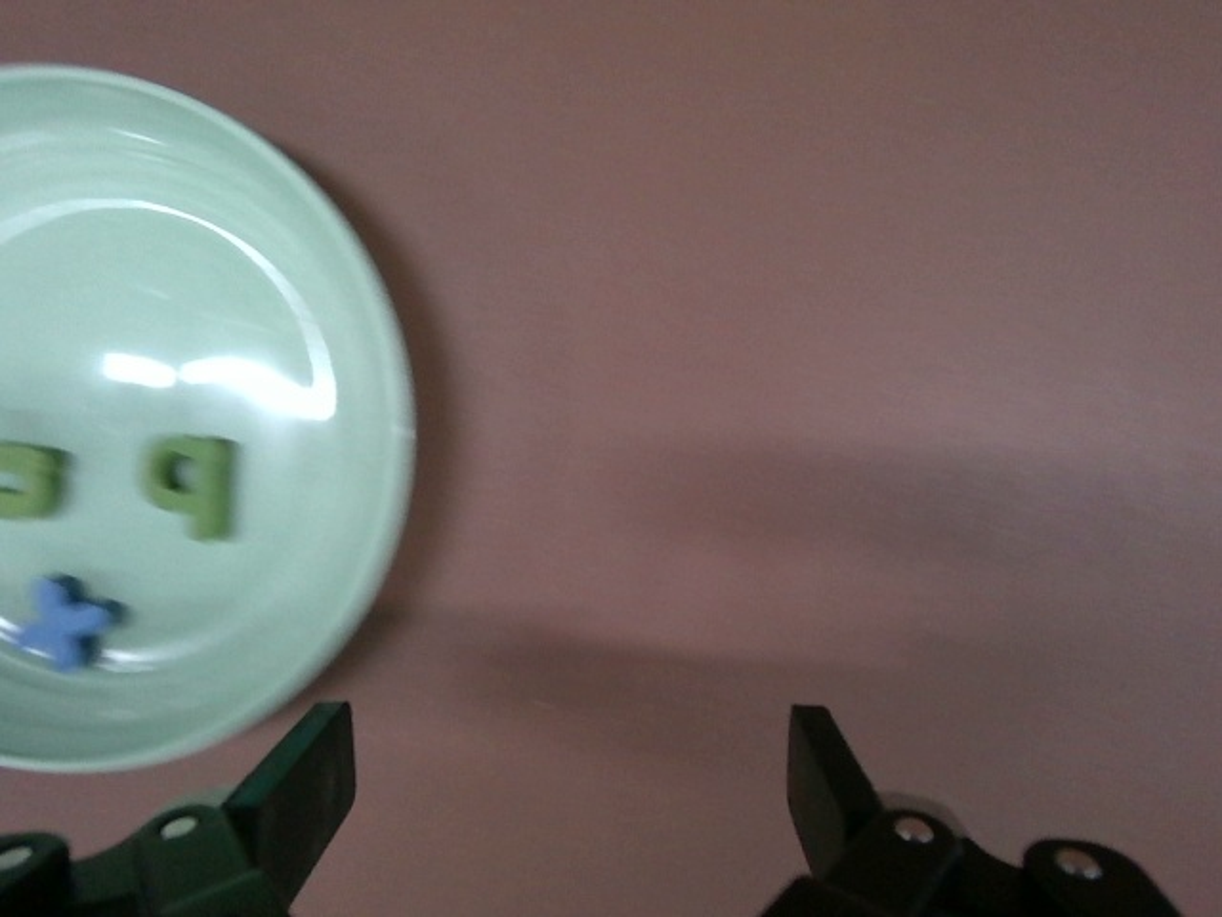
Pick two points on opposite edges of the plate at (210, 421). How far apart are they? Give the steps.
Actual span: about 18.0 cm
Opposite edges: (207, 107), (207, 744)
Span in pixels = 744 - 107 = 637 px
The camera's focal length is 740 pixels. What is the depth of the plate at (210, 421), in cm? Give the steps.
Distance = focal length * actual span / span in pixels = 740 * 18.0 / 637 = 20.9 cm
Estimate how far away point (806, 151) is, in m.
0.231
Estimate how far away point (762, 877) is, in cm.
24.2
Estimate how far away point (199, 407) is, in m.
0.230
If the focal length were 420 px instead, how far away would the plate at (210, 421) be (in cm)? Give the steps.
Distance = focal length * actual span / span in pixels = 420 * 18.0 / 637 = 11.9 cm
